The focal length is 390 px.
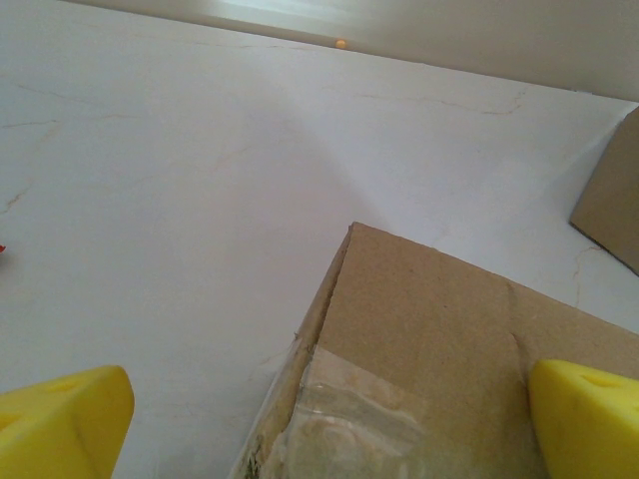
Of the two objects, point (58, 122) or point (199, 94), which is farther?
point (199, 94)

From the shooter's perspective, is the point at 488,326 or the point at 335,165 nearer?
the point at 488,326

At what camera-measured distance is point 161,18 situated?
1.312ft

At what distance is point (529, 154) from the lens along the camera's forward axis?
15.52 inches

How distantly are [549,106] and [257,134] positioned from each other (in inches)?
13.63

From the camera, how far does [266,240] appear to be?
276 mm

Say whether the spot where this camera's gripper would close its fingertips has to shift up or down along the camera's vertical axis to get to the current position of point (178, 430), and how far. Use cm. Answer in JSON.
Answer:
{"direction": "down", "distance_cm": 6.6}

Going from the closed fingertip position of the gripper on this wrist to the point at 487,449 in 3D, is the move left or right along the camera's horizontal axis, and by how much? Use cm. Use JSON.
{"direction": "right", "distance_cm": 3.3}

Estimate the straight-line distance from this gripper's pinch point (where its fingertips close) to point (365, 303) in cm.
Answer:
2.2

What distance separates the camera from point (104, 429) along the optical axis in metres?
0.084

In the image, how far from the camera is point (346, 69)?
402 mm

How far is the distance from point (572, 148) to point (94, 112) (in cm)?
45.9

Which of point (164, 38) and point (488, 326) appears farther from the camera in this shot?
point (164, 38)

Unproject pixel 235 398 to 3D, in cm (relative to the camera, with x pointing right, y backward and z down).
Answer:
(-4.7, -21.8, 8.9)

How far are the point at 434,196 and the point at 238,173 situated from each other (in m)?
0.165

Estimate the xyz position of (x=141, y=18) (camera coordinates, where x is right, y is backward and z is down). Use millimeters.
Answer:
(-173, -376, -213)

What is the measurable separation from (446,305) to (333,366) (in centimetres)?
3.2

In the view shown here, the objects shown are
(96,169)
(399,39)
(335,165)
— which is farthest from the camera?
(399,39)

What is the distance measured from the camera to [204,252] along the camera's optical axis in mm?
260

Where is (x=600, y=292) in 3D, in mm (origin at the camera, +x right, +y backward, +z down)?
(229, -318, 44)

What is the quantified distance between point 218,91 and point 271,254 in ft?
0.554

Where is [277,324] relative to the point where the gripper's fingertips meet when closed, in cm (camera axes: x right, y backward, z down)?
(-2.8, -15.2, 1.9)

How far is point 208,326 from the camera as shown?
0.773 ft

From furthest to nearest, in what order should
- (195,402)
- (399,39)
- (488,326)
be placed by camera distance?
(399,39), (195,402), (488,326)

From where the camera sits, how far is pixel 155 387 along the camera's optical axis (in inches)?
8.38

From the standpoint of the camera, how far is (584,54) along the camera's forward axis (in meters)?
0.473
